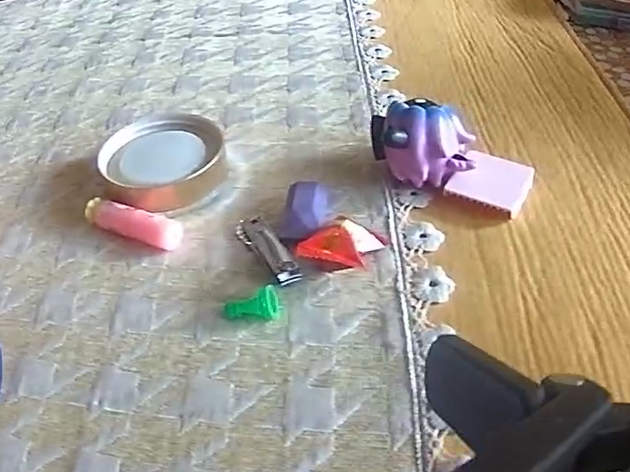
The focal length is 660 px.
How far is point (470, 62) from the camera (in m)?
0.462
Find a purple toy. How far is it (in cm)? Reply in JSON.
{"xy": [423, 143], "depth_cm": 32.9}
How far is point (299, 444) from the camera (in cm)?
24.7
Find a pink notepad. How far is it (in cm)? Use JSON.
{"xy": [496, 183], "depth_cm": 33.6}
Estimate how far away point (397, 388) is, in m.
0.260
